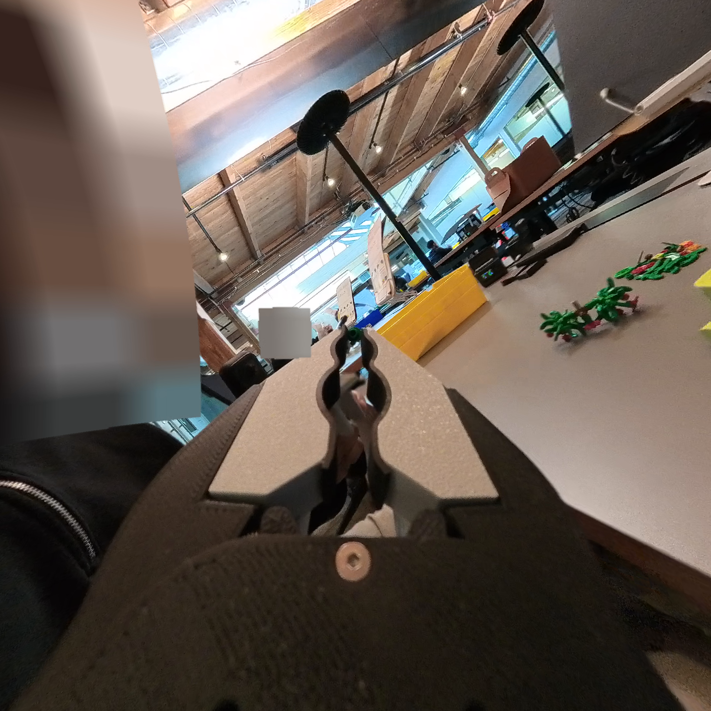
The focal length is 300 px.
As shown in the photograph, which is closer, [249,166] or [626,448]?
[626,448]

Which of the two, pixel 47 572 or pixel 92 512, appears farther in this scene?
pixel 92 512

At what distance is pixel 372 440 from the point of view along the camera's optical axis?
3.03 inches

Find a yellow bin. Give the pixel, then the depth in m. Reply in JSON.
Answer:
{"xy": [434, 307], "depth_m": 0.692}

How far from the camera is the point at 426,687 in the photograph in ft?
0.125

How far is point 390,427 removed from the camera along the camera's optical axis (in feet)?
0.264

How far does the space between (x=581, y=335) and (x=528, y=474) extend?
1.033 ft

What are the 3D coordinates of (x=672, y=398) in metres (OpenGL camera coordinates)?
(0.195, -0.026, -0.184)

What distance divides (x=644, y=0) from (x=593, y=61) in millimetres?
82

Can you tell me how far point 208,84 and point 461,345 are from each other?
2795mm

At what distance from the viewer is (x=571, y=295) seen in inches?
16.32

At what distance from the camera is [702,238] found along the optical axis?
31.2 centimetres

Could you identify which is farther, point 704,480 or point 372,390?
point 704,480

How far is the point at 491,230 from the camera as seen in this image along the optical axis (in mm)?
2534

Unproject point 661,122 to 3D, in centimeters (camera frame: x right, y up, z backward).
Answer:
(145.4, 110.7, -141.9)

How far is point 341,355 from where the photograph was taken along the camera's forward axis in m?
0.127

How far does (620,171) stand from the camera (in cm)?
155.6
